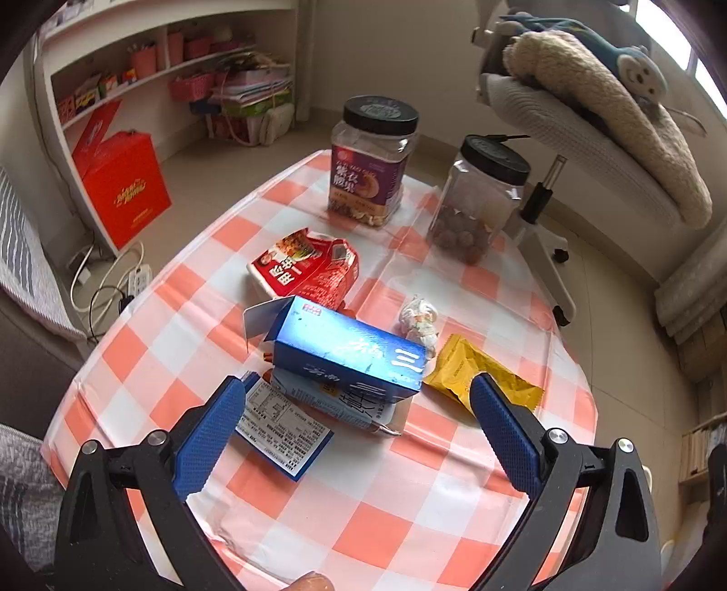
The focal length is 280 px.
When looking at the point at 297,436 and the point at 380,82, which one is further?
the point at 380,82

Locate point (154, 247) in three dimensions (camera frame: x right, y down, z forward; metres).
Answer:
(-0.611, -0.159, 0.668)

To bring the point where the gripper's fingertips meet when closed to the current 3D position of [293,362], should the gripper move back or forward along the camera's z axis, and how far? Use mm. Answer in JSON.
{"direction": "forward", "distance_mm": 61}

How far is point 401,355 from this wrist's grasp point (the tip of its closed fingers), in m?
0.07

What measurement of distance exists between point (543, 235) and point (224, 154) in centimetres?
126.0

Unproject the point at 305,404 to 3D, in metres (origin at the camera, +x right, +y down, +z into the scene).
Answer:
(-0.049, 0.097, 0.247)

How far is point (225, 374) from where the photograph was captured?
10.10 inches

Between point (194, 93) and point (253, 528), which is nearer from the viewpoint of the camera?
point (253, 528)

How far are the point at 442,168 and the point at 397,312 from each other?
38.92 inches

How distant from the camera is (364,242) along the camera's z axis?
1.235 feet

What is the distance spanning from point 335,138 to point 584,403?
1.594 feet

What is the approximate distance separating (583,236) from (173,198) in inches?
67.93

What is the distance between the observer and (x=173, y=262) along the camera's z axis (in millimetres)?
323

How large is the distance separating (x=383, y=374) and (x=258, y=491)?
163 mm

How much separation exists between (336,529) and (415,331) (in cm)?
20.8

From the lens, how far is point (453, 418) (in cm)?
25.8

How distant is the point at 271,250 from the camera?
312 millimetres

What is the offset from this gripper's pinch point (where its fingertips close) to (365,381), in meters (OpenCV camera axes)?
(0.006, 0.020, 0.057)

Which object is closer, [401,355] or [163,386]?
[401,355]

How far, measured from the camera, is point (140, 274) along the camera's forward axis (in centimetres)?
57.7

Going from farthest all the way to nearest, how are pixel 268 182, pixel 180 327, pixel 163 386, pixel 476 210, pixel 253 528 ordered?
pixel 268 182
pixel 476 210
pixel 180 327
pixel 163 386
pixel 253 528

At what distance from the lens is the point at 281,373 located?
0.21m

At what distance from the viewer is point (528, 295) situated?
35.8 centimetres

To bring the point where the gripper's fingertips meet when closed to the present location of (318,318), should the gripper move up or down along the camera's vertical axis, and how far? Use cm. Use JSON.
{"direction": "up", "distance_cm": 2.3}

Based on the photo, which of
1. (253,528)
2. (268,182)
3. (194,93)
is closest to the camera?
(253,528)

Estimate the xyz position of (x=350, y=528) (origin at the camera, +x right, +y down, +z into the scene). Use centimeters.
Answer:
(-0.6, 20.3, 18.9)

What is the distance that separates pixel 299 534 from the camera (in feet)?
0.59
